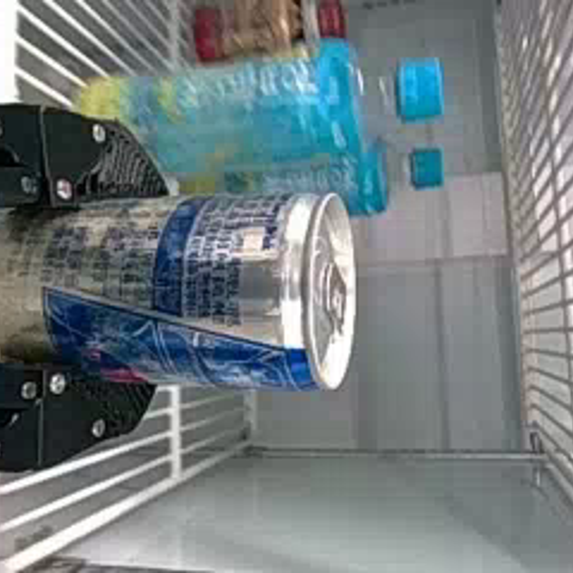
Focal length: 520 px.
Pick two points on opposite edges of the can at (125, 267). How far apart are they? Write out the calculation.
True size ≈ 4.8 cm
Edge pixels: (125, 201), (125, 380)
Size in the image = 380 − 201 = 179 px
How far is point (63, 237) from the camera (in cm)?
13.3
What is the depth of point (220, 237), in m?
0.126
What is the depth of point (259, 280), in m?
0.119
